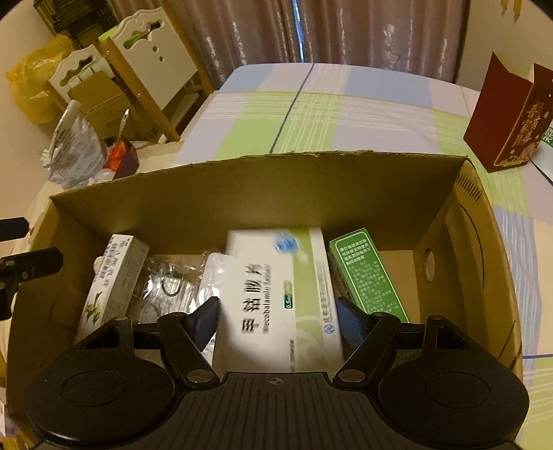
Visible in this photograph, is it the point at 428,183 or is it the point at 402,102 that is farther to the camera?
the point at 402,102

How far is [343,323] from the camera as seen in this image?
0.113 metres

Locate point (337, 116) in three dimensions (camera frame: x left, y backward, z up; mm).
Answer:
(-87, -324, 172)

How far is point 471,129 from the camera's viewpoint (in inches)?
9.73

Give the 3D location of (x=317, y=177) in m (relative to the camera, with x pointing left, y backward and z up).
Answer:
(-0.025, -0.145, 0.036)

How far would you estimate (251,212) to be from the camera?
0.602ft

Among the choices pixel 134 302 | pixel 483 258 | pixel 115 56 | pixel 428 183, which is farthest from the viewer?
pixel 115 56

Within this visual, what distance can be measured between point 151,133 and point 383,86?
2.806ft

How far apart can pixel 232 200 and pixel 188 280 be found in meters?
0.109

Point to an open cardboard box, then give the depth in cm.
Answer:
(263, 180), 15.2 cm

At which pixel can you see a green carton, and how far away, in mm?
[366,273], 169 mm

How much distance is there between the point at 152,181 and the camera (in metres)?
0.155

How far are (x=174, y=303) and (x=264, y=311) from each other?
147mm

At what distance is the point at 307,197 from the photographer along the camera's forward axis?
164mm

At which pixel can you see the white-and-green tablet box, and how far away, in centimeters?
(277,277), 13.0 centimeters

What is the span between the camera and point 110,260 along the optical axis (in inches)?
8.27

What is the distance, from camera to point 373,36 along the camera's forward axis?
0.901 m

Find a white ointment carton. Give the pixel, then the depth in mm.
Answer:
(111, 277), 199 mm

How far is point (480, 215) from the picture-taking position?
104 mm

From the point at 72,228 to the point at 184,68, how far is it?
38.02 inches

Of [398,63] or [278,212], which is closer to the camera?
[278,212]
